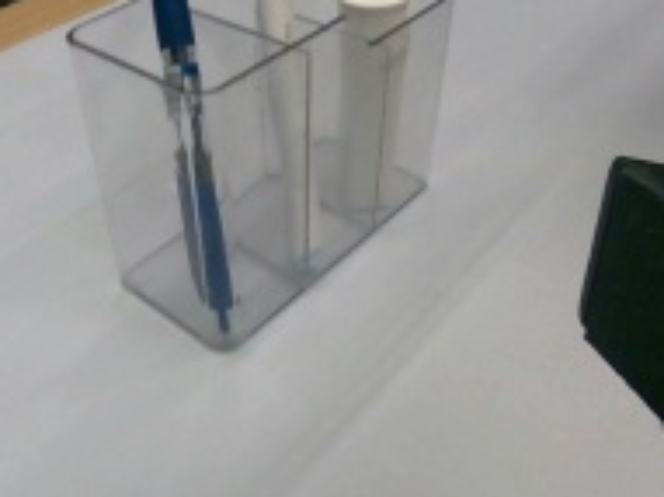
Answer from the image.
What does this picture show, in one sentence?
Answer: It shows a transparent divided organizer holding a few slender items on a white surface, with a dark object at the right edge.
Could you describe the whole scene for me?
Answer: A clear plastic holder with compartments stands on a white surface, with a blue pen-like item and white items inside it. A dark object juts in from the right edge, and a strip of light brown shows in the top left corner.
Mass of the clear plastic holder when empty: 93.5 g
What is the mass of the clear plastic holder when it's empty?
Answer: 93.5 g
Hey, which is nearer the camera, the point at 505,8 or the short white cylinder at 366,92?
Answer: short white cylinder at 366,92
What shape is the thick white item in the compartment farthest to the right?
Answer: Roughly cylindrical.
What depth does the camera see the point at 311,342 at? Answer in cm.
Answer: 26.3
